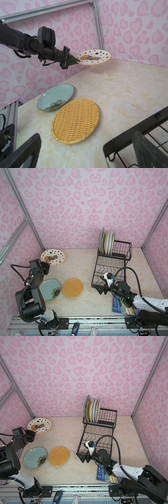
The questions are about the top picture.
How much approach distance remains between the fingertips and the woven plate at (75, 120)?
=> ~19 cm.
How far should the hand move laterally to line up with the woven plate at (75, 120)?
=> 3 cm to the left.
